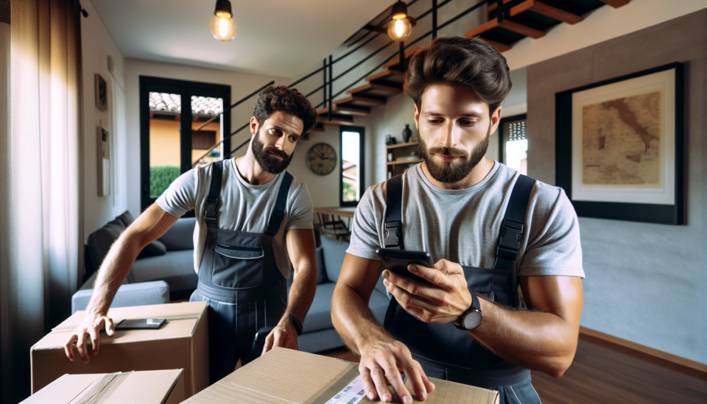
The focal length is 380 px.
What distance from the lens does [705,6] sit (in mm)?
2518

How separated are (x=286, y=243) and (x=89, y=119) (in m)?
3.28

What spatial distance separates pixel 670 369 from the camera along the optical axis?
105 inches

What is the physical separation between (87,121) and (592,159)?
468 cm

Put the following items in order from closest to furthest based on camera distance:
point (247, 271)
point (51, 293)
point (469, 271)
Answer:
point (469, 271), point (247, 271), point (51, 293)

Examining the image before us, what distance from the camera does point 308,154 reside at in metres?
7.50

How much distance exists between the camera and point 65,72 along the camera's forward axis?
106 inches

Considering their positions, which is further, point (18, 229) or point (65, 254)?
point (65, 254)

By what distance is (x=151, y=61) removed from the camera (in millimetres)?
6227

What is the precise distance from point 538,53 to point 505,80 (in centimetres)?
315

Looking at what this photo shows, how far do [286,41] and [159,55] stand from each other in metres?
2.23

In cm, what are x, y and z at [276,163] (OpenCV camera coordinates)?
(-33, -17, 163)

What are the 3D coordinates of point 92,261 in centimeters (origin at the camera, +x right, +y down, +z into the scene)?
(-220, 50, 316)

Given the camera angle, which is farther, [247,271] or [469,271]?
[247,271]

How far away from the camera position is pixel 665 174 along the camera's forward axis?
277cm

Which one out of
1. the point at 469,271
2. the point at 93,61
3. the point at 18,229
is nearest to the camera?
the point at 469,271

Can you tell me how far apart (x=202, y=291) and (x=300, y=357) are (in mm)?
1019

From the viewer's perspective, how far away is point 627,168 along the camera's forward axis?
2.99 metres

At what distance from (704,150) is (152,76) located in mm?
7047

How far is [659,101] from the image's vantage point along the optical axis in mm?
2779

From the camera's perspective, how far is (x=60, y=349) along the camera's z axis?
1045mm

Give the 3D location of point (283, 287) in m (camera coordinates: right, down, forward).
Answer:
(-0.32, 0.39, 1.71)

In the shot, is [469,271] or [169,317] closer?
[469,271]
